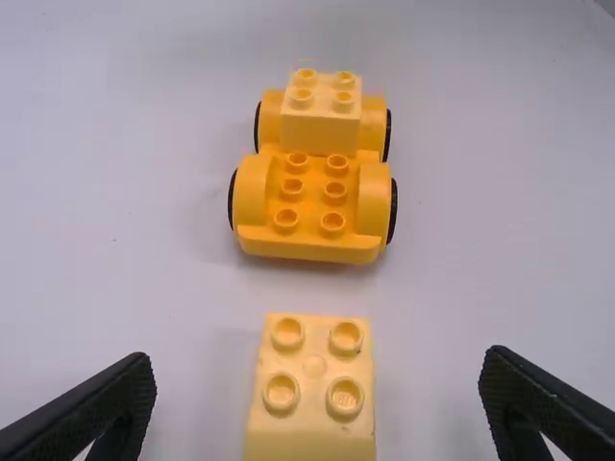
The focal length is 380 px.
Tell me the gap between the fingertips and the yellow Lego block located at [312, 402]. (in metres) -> 0.009 m
